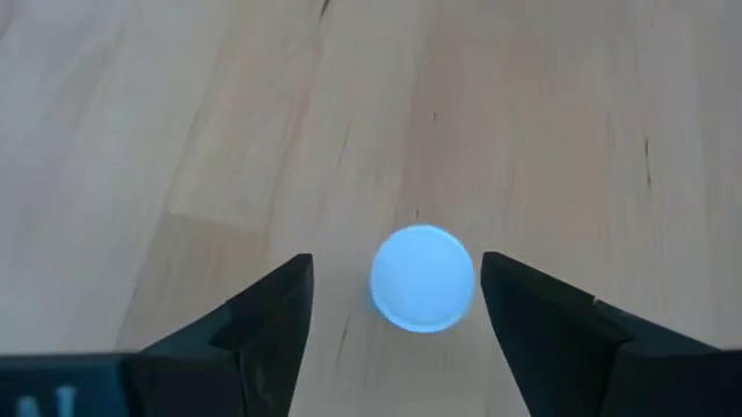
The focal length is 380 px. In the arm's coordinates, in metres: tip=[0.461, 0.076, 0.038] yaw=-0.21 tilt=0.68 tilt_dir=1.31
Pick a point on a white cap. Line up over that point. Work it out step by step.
White cap: at (421, 284)
Going straight down, the gripper lands at: (406, 267)
Gap right in the picture: about 0.002 m
Gap up in the picture: about -0.007 m
Picture right, in the arm's axes = (cos(yaw), sin(yaw)) = (cos(-0.21), sin(-0.21)) = (0.978, -0.208)
Picture up, in the arm's axes = (-sin(yaw), cos(yaw)) = (0.208, 0.978)
Move = gap right * picture right + gap up * picture up = 0.002 * (0.978, -0.208) + (-0.007) * (0.208, 0.978) = (0.000, -0.007) m
New position = tip + move = (0.461, 0.076) + (0.000, -0.007) = (0.461, 0.069) m
Distance to move = sqrt(0.000^2 + (-0.007)^2) = 0.007 m
Already lined up (within 0.02 m)? 0.007 < 0.02, so yes
